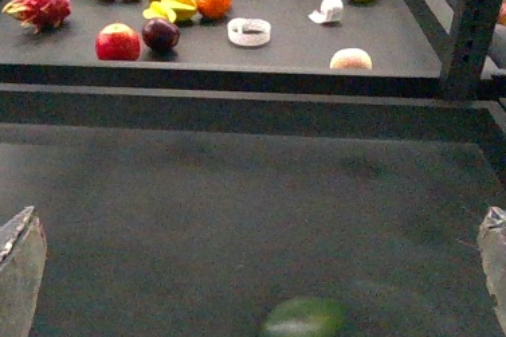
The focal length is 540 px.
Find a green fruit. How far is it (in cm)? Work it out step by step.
Position in the image: (302, 325)
Endpoints: (259, 329), (341, 329)
Size in pixels = 341 − 259 = 82 px
True size ≈ 8.4 cm
Distance = focal length × true size / size in pixels = 540 × 8.4 / 82 = 55.3 cm
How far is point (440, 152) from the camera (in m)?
0.829
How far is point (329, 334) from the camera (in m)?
0.537
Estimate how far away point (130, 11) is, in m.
1.401
